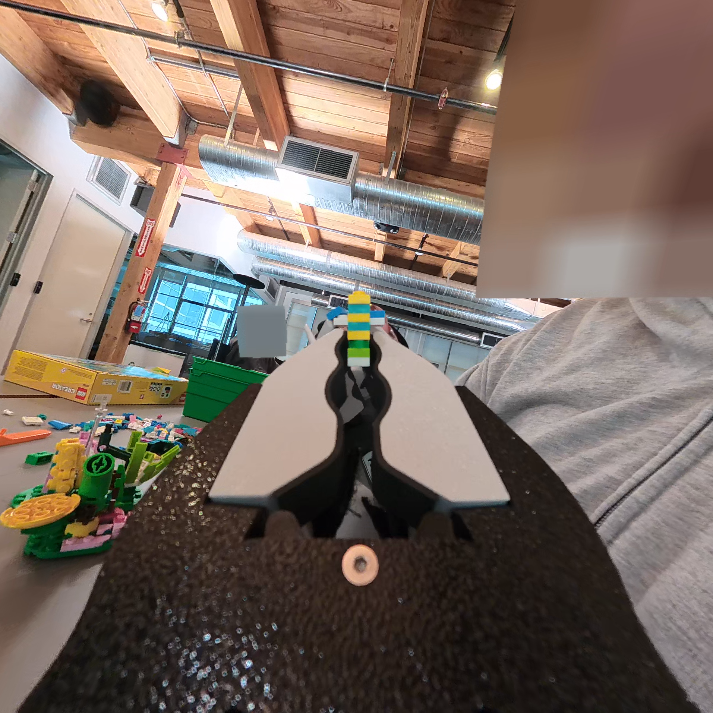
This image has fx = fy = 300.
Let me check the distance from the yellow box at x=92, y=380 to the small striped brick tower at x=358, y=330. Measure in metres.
0.641
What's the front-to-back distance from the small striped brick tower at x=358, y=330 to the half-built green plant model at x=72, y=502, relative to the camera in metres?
0.061
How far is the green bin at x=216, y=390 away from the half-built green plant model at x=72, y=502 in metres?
0.482
